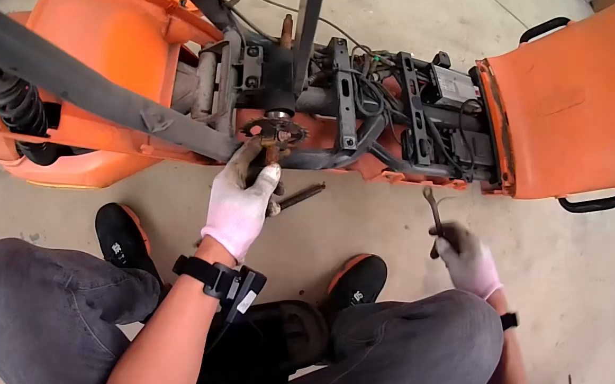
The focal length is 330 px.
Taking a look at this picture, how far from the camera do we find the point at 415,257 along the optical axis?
684mm

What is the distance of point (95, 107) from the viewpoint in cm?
20.5

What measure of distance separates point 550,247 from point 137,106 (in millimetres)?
1042

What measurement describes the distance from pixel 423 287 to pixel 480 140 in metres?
0.353

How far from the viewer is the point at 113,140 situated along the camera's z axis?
0.318 metres

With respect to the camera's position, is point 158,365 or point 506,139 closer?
point 158,365

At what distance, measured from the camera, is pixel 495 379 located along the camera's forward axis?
315 millimetres

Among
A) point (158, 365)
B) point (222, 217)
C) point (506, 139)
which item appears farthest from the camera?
point (506, 139)

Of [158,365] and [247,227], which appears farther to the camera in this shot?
[247,227]

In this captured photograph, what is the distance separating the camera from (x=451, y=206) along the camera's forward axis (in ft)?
2.366

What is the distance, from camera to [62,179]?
340 mm

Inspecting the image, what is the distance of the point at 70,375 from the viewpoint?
0.191 meters

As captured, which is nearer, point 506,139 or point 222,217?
point 222,217

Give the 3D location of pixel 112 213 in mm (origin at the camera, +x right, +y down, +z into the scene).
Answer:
(-364, 35, 535)

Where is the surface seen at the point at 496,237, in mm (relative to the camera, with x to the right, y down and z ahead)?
(489, 106, 736)

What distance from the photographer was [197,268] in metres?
0.309

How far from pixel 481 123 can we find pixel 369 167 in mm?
233

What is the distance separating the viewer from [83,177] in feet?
1.139

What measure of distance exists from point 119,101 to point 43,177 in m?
0.236

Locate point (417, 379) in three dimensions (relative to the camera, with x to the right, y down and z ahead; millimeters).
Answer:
(101, 162, 242)

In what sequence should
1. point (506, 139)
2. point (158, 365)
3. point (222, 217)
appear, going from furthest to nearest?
1. point (506, 139)
2. point (222, 217)
3. point (158, 365)

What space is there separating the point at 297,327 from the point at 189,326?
30.1cm

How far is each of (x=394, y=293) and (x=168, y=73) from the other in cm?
60.2
